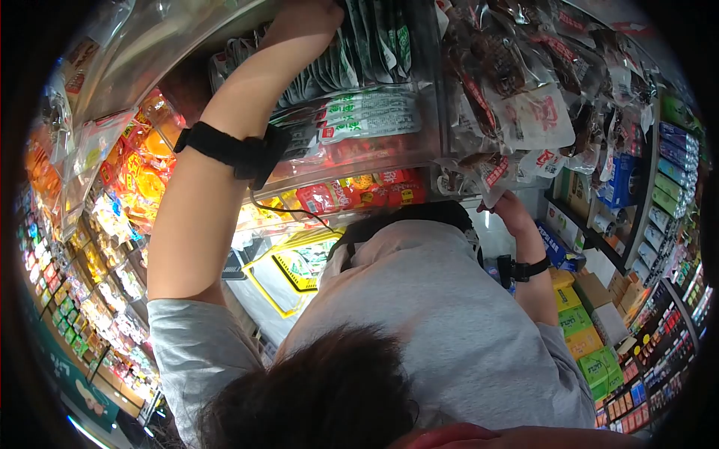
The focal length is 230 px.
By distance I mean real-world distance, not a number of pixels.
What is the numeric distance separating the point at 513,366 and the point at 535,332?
7.2 centimetres

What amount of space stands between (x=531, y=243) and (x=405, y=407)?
363mm

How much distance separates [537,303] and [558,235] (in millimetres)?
1174

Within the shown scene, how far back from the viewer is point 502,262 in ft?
1.381

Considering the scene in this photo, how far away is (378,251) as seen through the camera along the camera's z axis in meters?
0.394

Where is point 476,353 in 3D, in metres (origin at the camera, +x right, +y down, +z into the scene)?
(0.097, 0.110, 0.167)

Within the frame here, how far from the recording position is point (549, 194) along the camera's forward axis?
111.9cm

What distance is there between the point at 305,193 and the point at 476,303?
39.1 cm

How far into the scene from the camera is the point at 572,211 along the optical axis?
92.0 centimetres

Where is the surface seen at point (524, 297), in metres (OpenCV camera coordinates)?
(0.296, 0.127, 0.348)

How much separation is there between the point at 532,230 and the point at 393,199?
11.36 inches

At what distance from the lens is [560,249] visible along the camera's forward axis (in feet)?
3.307

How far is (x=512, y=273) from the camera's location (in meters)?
0.386

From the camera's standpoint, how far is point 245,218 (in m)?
0.568

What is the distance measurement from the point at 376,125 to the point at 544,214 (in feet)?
4.993

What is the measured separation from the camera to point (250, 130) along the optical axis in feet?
0.487

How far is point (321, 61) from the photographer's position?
0.739ft

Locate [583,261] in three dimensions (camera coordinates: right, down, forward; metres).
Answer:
(1.347, 0.199, 0.946)
